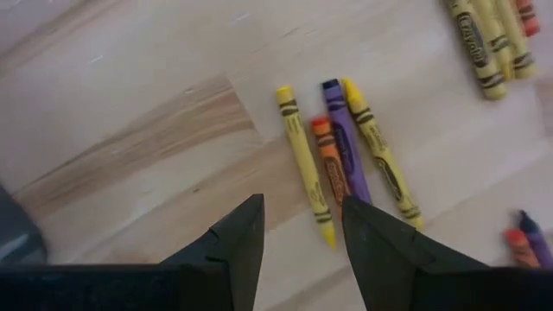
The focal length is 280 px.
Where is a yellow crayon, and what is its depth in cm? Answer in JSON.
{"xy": [285, 95], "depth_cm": 13.9}
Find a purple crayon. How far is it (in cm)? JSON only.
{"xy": [342, 124], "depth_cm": 14.1}
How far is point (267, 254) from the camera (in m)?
0.160
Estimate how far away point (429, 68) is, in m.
0.144
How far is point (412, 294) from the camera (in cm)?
6.1
